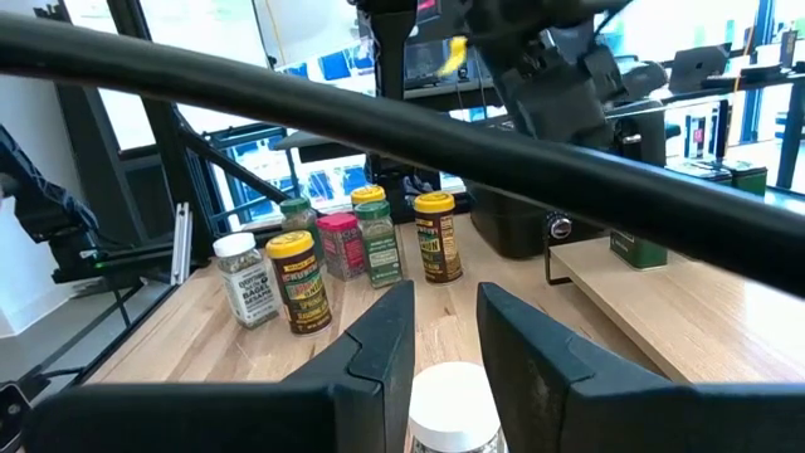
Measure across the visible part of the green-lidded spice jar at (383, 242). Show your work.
Physical size: about 4.0 cm
Edges: (364, 246), (395, 240)
Size in the image = sqrt((395 - 364)^2 + (246 - 240)^2) = 32 px
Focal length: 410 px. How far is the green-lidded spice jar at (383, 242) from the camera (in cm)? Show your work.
Distance = focal length * physical size / size in the image = 410 * 4.0 / 32 = 51.2 cm
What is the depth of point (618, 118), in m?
0.492
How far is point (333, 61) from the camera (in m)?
2.616
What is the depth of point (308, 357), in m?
0.410
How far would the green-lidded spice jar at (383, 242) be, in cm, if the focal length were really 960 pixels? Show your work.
Distance = focal length * physical size / size in the image = 960 * 4.0 / 32 = 120.0 cm
